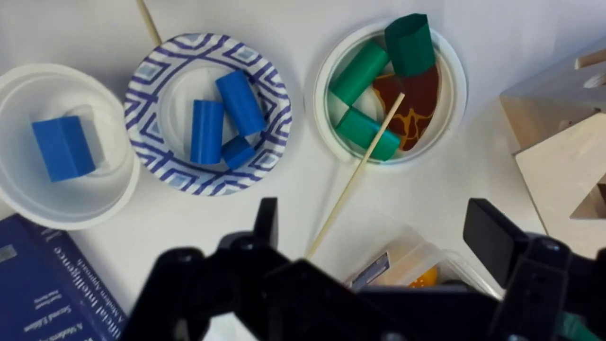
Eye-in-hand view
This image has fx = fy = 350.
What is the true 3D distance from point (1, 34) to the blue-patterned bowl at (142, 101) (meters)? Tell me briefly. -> Point (1, 34) and the blue-patterned bowl at (142, 101) sit about 0.190 metres from each other.
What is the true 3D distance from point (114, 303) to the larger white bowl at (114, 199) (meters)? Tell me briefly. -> Point (114, 303) and the larger white bowl at (114, 199) sit about 0.156 metres from each other.
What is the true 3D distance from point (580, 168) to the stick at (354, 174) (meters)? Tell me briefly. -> Point (580, 168) and the stick at (354, 174) sit about 0.183 metres from each other.
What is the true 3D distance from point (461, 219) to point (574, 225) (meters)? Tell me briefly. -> Point (461, 219) and point (574, 225) sit about 0.141 metres from each other.
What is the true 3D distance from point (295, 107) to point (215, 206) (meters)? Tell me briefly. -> Point (295, 107) and point (215, 206) sit about 0.146 metres from each other.
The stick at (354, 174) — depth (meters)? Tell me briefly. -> From the lens, the stick at (354, 174) is about 0.361 metres away.
